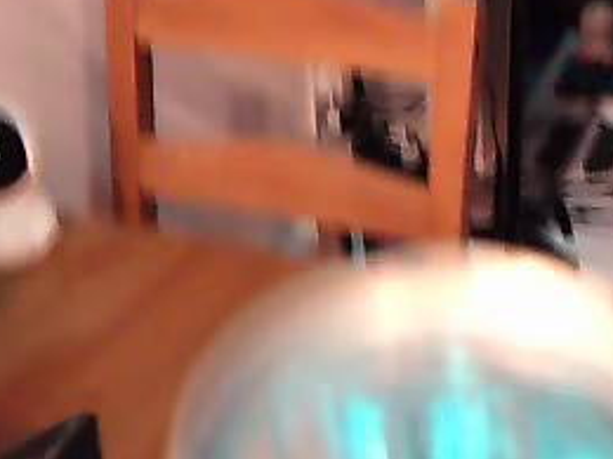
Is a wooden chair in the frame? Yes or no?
Yes
